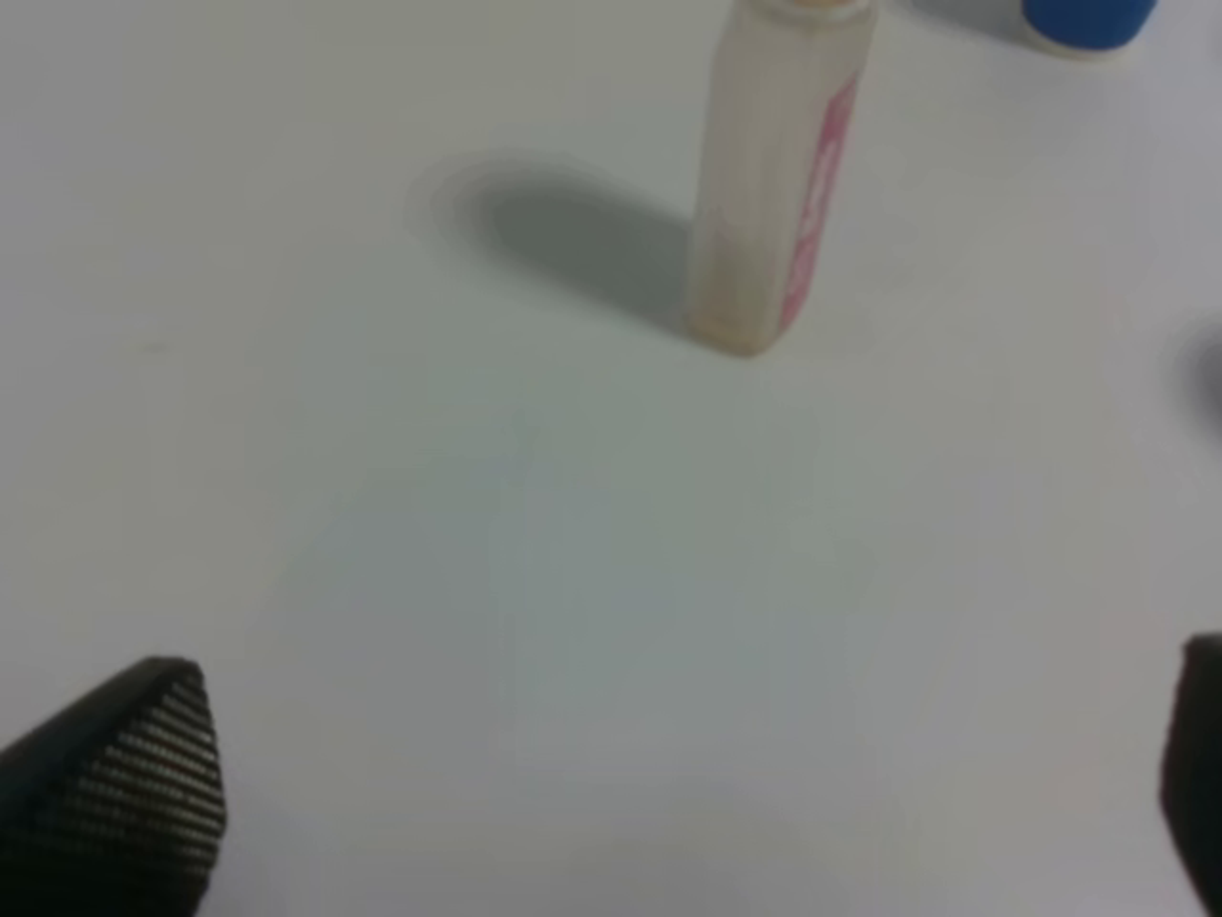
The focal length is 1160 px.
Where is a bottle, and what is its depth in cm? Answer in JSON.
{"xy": [774, 172], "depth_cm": 31.2}
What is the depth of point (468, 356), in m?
0.364
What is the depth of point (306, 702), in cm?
28.6
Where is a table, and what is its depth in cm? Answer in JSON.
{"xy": [478, 574], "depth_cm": 31.1}
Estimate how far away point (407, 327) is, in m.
0.371
